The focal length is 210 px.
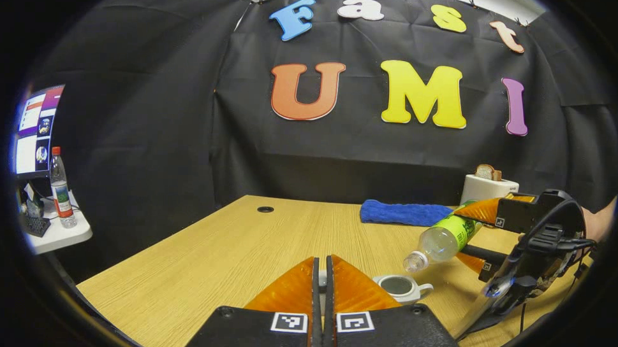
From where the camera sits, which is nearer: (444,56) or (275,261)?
(275,261)

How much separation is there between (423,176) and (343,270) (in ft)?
2.112

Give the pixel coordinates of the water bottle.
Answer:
[445, 237]

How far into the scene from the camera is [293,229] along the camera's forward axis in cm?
47.7

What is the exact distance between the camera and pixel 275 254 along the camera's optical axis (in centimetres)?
35.2

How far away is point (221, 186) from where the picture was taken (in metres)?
0.837

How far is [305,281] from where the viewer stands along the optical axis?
109 mm

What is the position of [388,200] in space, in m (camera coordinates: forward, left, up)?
(0.680, -0.281, -0.111)

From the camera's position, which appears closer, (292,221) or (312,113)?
(292,221)

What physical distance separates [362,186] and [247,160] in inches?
18.44

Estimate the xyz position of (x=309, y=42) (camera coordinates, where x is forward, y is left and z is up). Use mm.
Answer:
(725, 11, 657)

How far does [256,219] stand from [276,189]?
10.76 inches

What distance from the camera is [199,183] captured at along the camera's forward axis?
0.764 metres

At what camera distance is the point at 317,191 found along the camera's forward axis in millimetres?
738

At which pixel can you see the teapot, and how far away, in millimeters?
(400,286), 182 millimeters

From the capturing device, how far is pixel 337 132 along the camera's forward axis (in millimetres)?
703

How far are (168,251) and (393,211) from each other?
59.3 centimetres

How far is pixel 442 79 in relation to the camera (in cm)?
57.4

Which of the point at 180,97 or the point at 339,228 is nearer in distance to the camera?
the point at 339,228
